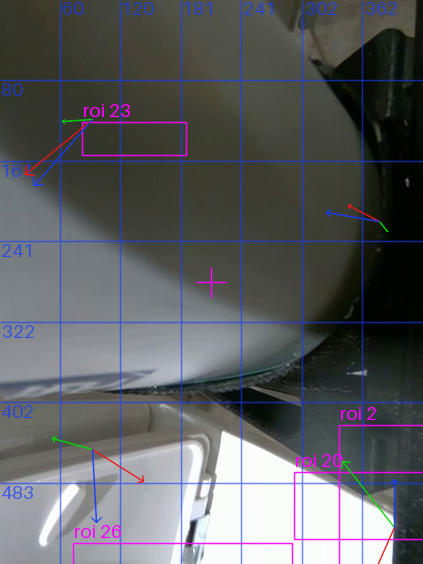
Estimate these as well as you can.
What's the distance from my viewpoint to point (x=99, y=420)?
0.355 m

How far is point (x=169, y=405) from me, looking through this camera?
0.431 m

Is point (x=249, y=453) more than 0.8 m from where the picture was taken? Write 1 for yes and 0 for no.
0

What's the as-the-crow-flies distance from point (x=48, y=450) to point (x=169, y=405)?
0.179 m

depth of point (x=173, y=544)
0.351 m

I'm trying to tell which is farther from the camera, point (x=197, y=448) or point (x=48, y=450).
point (x=197, y=448)

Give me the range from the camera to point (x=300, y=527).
0.337 m

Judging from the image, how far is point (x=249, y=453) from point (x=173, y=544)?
0.118 m

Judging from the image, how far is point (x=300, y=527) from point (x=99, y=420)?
0.221 m

